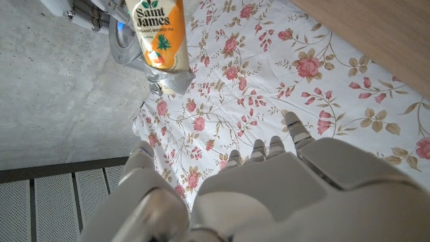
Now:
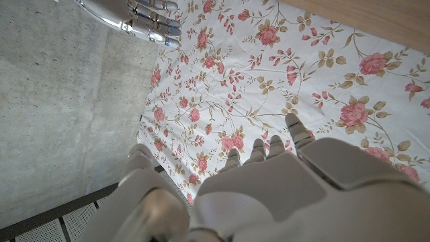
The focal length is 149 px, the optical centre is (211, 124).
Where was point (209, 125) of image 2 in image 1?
[212, 141]
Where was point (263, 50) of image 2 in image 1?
[297, 81]
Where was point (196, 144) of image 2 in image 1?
[192, 156]
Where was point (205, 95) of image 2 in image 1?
[216, 107]
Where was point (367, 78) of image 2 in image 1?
[424, 163]
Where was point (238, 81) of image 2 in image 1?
[258, 105]
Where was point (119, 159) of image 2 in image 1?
[110, 138]
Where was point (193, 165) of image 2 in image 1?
[182, 177]
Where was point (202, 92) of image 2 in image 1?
[214, 102]
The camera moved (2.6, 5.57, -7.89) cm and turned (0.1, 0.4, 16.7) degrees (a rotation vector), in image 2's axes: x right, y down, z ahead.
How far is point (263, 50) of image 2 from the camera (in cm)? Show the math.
In image 1: (297, 81)
Lens distortion: small, but non-square pixels can throw off triangulation
Depth ≈ 52.0 cm
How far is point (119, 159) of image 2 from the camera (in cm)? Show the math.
In image 1: (110, 138)
Lens distortion: small
Corrected for the turn = (110, 138) rotated by (-0.1, -0.4, -16.7) degrees = (117, 167)
Parallax in y = 167 - 159 = 8 px, too small to triangulate
Depth ≈ 125.0 cm
